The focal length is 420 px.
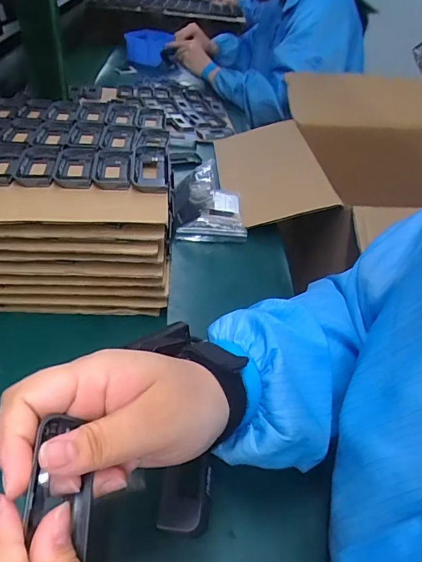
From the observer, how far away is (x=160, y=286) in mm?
420

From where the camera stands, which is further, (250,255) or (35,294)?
(250,255)

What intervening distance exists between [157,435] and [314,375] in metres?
0.15

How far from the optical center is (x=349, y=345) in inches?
13.30

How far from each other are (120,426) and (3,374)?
0.22 metres

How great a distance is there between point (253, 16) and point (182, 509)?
4.839 feet

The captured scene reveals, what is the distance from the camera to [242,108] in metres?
0.91

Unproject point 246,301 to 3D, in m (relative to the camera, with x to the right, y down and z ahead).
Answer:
(0.042, 0.024, 0.491)

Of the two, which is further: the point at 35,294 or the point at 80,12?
the point at 80,12

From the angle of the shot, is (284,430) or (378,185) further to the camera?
(378,185)

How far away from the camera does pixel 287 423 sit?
0.859 feet

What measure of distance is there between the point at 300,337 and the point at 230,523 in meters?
0.14

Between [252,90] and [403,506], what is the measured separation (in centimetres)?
86.2

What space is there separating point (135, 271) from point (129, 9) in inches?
47.40

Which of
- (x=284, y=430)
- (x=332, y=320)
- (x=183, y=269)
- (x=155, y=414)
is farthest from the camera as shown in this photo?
(x=183, y=269)

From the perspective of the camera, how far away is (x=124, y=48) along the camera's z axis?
108.3 centimetres

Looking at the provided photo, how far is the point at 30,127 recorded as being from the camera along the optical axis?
0.52 metres

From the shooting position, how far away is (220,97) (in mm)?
937

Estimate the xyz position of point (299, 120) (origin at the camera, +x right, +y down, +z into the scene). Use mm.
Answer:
(164, -298, 778)

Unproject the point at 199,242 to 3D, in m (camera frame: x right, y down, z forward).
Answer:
(-0.015, -0.051, 0.549)

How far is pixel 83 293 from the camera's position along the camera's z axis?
417 millimetres

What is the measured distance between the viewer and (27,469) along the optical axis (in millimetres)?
180

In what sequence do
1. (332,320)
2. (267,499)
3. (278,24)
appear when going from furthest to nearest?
(278,24) → (332,320) → (267,499)
